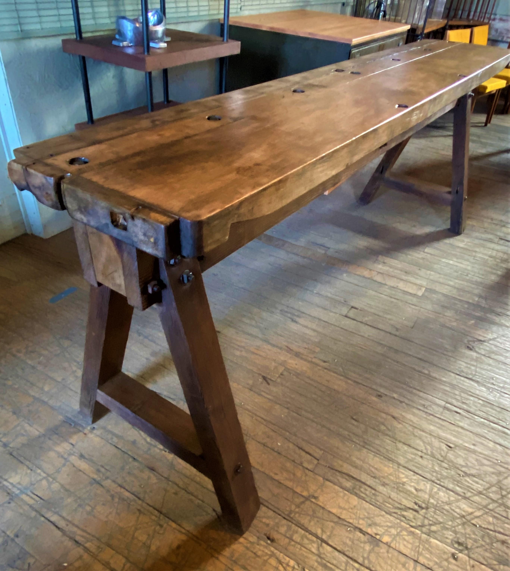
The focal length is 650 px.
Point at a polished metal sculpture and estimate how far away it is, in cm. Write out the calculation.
Location: (136, 30)
Opposite edges: (115, 34), (165, 27)
Apparent size = √((165 - 115)² + (34 - 27)²) = 50 px
True size ≈ 22.6 cm
Depth = focal length · true size / apparent size = 650 · 22.6 / 50 = 293.8 cm
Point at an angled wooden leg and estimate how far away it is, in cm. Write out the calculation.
Location: (207, 390)
Opposite edges: (175, 265), (244, 530)
Apparent size = √((244 - 175)² + (530 - 265)²) = 274 px
True size ≈ 74.2 cm
Depth = focal length · true size / apparent size = 650 · 74.2 / 274 = 176.0 cm
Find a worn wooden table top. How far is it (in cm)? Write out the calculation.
Location: (322, 25)
Opposite edges: (231, 18), (408, 28)
Apparent size = √((408 - 231)² + (28 - 18)²) = 177 px
True size ≈ 105.3 cm
Depth = focal length · true size / apparent size = 650 · 105.3 / 177 = 386.7 cm
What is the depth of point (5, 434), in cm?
221.0
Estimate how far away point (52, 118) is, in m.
2.983
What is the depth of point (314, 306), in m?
2.849
